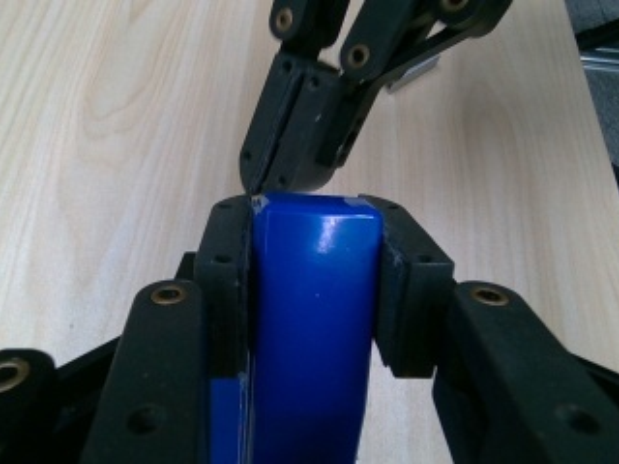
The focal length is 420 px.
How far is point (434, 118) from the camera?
0.734ft

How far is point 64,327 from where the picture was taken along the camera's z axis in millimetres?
160

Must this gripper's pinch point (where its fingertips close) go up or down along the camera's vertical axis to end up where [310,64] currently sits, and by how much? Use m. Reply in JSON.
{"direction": "up", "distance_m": 0.044}

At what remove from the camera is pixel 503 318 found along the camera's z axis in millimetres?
67

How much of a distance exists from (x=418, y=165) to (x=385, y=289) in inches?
5.68

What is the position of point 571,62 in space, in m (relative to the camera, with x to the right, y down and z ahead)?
(0.150, -0.098, 0.253)

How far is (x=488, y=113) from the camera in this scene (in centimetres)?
22.9

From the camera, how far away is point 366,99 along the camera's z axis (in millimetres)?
108

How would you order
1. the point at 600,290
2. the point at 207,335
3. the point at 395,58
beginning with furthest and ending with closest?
1. the point at 600,290
2. the point at 395,58
3. the point at 207,335

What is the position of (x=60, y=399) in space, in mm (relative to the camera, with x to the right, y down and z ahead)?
(-37, 25, 59)

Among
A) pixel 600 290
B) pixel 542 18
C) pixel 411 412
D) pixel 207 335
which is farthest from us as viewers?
pixel 542 18

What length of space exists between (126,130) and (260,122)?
0.114 metres

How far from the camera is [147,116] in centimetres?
20.5

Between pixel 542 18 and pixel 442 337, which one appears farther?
pixel 542 18

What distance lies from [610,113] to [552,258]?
1131 mm

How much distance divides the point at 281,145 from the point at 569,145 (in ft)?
0.596

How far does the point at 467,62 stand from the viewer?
0.243m

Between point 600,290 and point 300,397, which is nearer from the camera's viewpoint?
point 300,397

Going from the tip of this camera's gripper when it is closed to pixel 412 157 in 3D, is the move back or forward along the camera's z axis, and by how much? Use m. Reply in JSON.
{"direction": "forward", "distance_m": 0.100}

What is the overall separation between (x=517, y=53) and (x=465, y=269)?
144 mm

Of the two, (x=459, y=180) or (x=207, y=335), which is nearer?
(x=207, y=335)

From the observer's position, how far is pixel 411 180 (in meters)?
0.206

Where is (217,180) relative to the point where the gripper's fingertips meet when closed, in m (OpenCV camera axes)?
(-0.044, -0.026, 0.082)

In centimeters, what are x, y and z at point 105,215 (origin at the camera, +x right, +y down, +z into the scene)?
(-9.1, -0.7, 18.1)

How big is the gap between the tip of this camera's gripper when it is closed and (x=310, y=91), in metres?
0.038

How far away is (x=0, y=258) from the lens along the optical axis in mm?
168

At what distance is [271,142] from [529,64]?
0.201 m
